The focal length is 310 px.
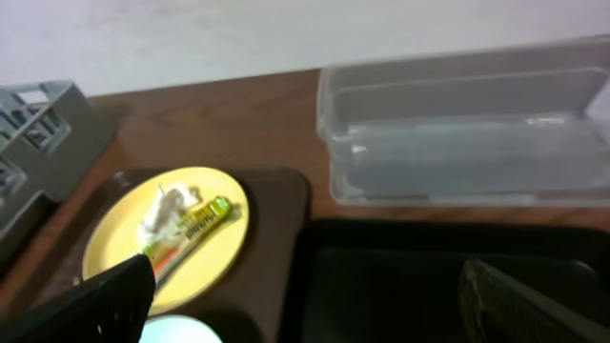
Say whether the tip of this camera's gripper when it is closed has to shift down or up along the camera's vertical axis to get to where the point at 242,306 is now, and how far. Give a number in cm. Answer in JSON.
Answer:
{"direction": "down", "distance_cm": 9.3}

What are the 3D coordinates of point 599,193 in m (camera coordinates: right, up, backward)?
(0.297, -0.024, -0.306)

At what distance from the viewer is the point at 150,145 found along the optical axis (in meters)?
0.494

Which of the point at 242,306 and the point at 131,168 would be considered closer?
the point at 242,306

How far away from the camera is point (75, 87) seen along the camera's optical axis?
473 millimetres

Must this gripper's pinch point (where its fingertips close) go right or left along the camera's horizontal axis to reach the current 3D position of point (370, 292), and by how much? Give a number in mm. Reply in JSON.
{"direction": "right", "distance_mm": 62}

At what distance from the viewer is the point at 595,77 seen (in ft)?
1.098

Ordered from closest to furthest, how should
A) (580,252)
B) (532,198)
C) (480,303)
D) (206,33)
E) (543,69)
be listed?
1. (480,303)
2. (580,252)
3. (532,198)
4. (543,69)
5. (206,33)

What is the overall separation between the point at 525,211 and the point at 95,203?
512 mm

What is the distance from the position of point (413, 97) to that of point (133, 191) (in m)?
0.366

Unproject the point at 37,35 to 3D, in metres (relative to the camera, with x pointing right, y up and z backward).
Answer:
(-0.482, 0.245, -0.558)

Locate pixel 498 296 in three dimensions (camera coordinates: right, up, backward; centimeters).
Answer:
(4.8, -3.1, -7.5)

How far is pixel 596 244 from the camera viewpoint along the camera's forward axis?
25.1 centimetres

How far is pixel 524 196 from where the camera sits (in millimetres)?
317

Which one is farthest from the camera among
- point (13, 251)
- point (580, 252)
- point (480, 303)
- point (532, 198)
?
point (13, 251)

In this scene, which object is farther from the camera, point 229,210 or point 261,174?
point 261,174

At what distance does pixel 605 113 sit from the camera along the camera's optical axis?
33.8 centimetres

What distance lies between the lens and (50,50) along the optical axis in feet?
1.897

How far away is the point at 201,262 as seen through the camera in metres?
0.324

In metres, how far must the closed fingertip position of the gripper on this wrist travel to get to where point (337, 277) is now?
0.212

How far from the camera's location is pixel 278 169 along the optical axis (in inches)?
15.65

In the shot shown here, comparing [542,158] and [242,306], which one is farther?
[542,158]

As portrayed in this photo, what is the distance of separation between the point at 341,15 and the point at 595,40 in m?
0.327

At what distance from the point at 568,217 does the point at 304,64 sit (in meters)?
0.447

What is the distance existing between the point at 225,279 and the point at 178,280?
49 millimetres

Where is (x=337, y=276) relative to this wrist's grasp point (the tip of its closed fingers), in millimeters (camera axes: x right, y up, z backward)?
(34, -67, -199)

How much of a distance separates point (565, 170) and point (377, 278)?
236mm
